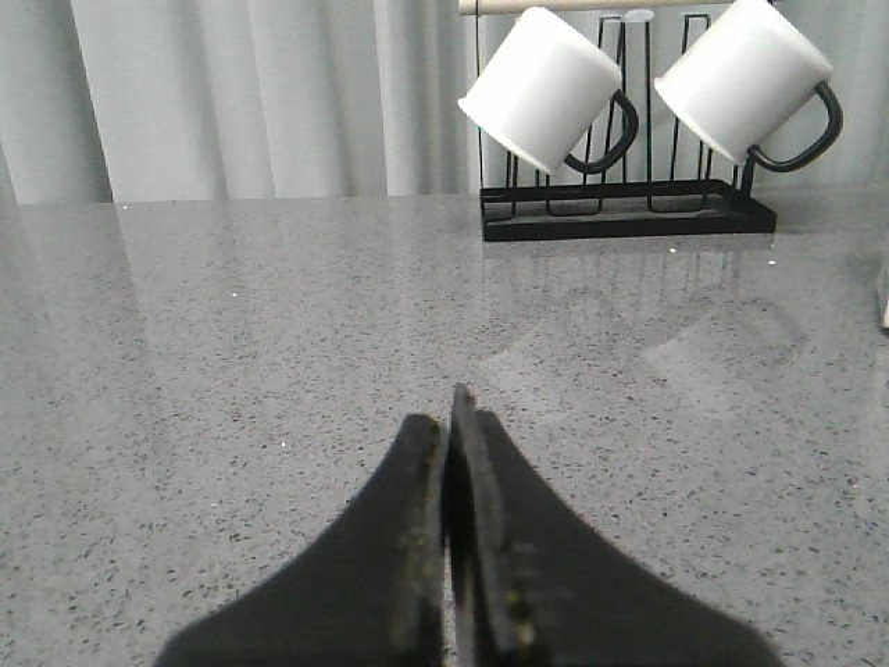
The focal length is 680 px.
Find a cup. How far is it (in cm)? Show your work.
Pixel: (752, 70)
Edge pixels: (701, 36), (819, 154)
Size in pixels = √((819 - 701)² + (154 - 36)²) = 167 px
Real size ≈ 11.6 cm
Distance from the camera = focal length · real size / size in pixels = 680 · 11.6 / 167 = 47.2 cm
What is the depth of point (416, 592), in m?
0.062
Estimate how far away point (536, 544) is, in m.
0.071
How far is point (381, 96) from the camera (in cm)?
68.2
